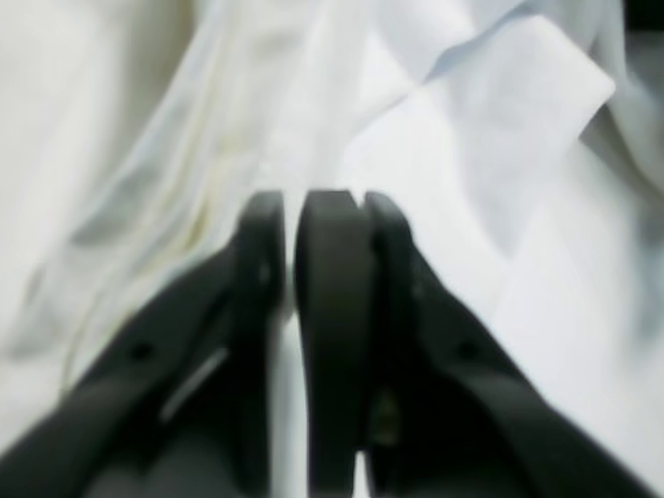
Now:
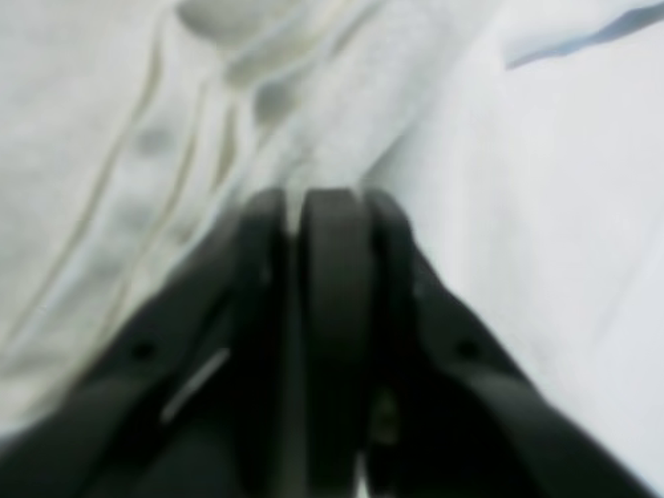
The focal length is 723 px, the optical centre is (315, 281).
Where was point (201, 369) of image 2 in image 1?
on the gripper
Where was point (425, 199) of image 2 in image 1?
hidden
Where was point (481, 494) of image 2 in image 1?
on the gripper
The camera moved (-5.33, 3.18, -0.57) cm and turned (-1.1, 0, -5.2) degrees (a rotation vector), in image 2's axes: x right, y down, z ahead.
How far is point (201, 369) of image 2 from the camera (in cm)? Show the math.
Match in image 1: it moves with the camera, so can't triangulate
Estimated depth ≈ 8.3 cm
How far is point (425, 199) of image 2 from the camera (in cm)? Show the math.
Match in image 1: hidden, so can't triangulate
Estimated depth ≈ 14.0 cm
